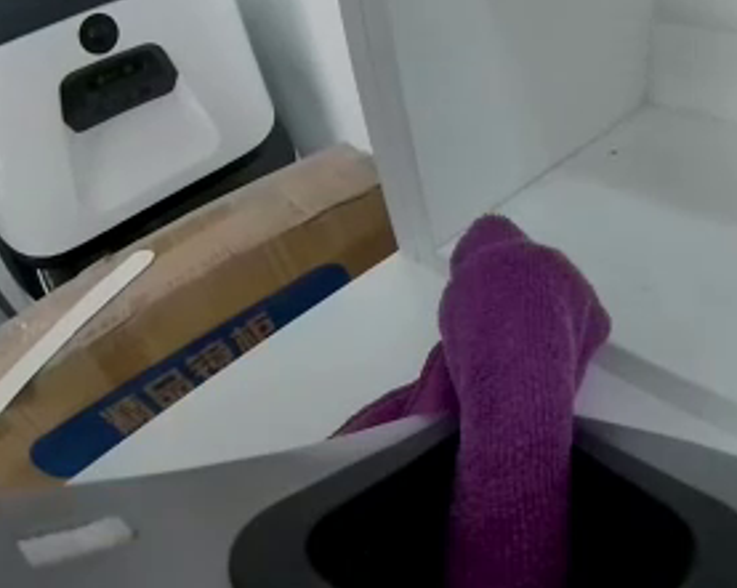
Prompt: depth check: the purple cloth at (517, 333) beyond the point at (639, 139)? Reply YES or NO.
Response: NO.

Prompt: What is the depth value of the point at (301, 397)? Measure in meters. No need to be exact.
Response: 0.16 meters.

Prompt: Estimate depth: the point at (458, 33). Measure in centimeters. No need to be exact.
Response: 12 centimeters.

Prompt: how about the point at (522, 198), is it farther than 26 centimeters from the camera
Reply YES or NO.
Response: NO.

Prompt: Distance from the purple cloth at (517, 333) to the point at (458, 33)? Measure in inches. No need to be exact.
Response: 4 inches.

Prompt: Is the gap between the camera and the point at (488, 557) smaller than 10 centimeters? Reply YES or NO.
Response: YES.

